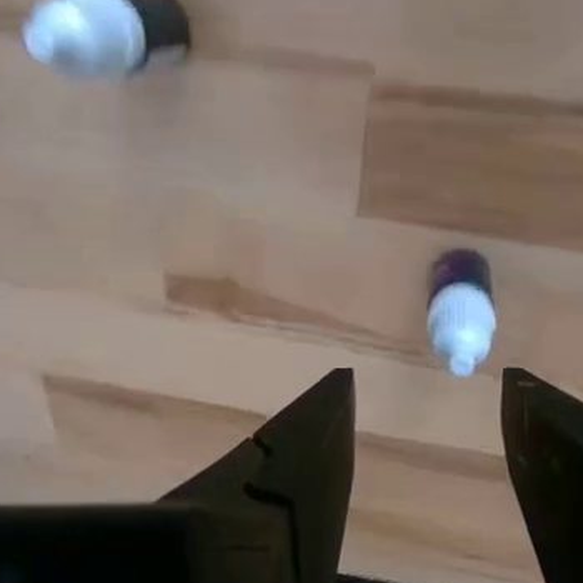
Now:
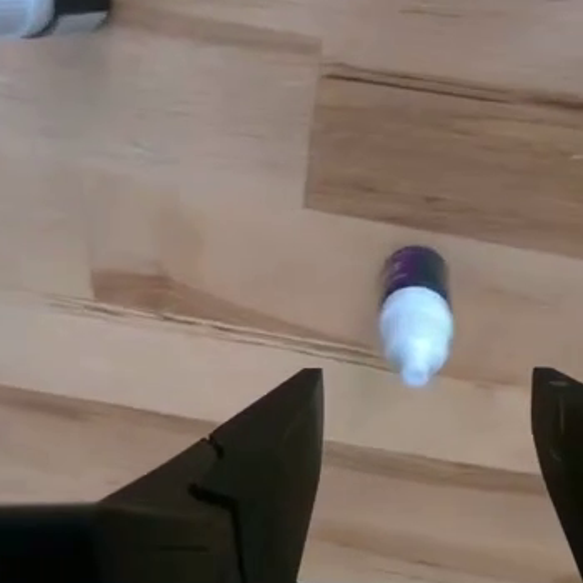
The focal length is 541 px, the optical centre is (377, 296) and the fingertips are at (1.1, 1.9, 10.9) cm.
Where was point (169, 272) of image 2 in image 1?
[234, 277]
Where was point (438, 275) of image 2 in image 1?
[483, 276]
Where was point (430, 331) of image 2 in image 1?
[474, 329]
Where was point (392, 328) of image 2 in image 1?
[438, 327]
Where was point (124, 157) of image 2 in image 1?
[197, 175]
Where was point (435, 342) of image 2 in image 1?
[479, 339]
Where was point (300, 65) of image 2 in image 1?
[354, 87]
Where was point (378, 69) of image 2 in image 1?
[427, 88]
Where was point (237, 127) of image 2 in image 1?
[298, 144]
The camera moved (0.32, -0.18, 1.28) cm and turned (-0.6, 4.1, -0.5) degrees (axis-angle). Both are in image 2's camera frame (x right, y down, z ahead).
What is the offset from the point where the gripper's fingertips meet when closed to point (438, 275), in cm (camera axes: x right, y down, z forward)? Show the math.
In image 1: (483, 276)
Lens distortion: small
Corrected for the turn = (483, 276) rotated by (0.6, -4.1, 0.5) degrees = (444, 271)
Disparity in x = 444 - 438 = 6 px, too small to triangulate
Depth: about 14.4 cm
Right of the camera = (x - centre x) * depth / focal length = (438 - 377) * 14.4 / 541 = 1.6 cm
Down from the camera = (y - centre y) * depth / focal length = (275 - 296) * 14.4 / 541 = -0.6 cm
Offset = (right, down, depth) - fingertips = (1.6, -0.6, 14.4) - (1.1, 1.9, 10.9) = (0.5, -2.5, 3.5) cm
Is that point where the fingertips would close? no
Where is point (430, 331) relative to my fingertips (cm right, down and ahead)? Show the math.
In image 1: (474, 329)
Lens distortion: small
Corrected for the turn = (474, 329) rotated by (0.6, -4.1, 0.5) degrees = (434, 324)
Disparity in y = 324 - 331 = -7 px, too small to triangulate
Depth: about 12.4 cm
Right of the camera = (x - centre x) * depth / focal length = (430 - 377) * 12.4 / 541 = 1.2 cm
Down from the camera = (y - centre y) * depth / focal length = (331 - 296) * 12.4 / 541 = 0.8 cm
Offset = (right, down, depth) - fingertips = (1.2, 0.8, 12.4) - (1.1, 1.9, 10.9) = (0.1, -1.1, 1.5) cm
Is that point where the fingertips would close? no
